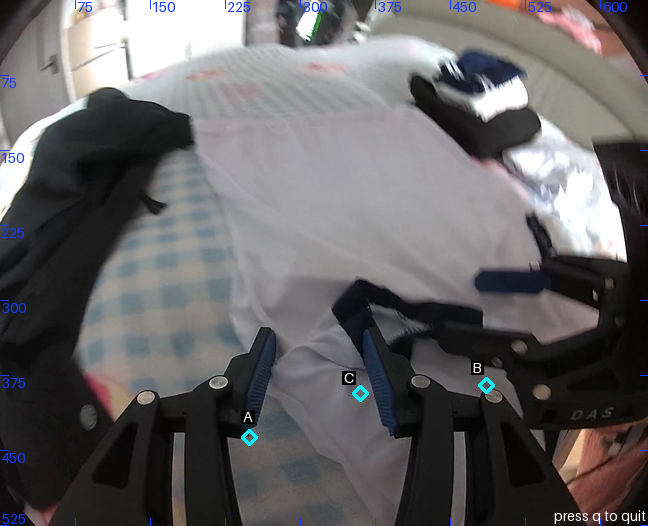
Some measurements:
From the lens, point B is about 110 mm away.
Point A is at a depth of 89 mm.
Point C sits 104 mm from the camera.
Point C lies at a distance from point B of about 77 mm.
